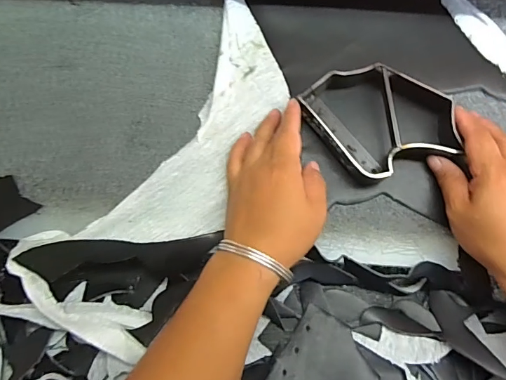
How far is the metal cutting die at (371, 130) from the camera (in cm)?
38.4
